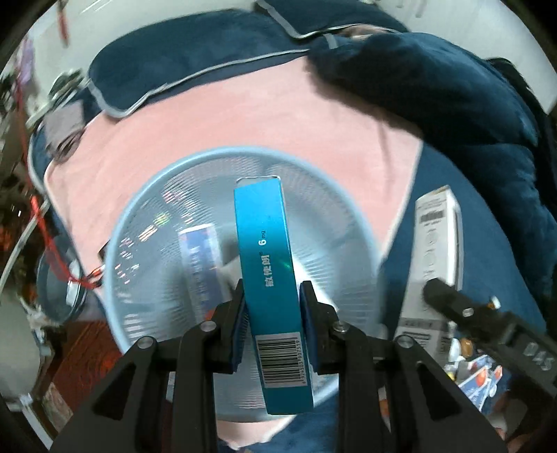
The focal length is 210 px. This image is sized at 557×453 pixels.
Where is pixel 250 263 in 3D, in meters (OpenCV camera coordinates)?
(-0.013, 0.014, 0.099)

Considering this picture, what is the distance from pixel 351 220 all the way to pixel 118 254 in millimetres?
218

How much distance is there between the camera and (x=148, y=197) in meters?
0.170

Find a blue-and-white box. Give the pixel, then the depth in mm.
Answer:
[200, 251], 201 mm

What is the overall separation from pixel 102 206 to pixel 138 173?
2.85 inches

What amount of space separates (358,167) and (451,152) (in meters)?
0.327

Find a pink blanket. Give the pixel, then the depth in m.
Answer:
(244, 115), 0.322 m

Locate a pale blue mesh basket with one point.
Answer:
(146, 195)

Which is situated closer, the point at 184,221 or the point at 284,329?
the point at 284,329

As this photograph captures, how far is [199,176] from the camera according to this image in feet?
0.637

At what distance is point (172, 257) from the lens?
0.648ft

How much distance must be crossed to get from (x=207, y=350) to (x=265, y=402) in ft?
0.180

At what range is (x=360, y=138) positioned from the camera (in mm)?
354

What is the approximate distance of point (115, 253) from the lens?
0.475 feet

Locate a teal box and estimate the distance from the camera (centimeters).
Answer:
[270,279], 9.7 centimeters

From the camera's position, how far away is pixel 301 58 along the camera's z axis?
45.1 cm

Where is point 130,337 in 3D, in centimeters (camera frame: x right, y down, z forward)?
(-12.2, 8.5, 12.8)

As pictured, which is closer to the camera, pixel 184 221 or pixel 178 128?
pixel 184 221

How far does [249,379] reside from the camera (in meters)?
0.152

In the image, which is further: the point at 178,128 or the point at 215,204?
the point at 178,128

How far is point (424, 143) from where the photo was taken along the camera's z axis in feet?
1.306
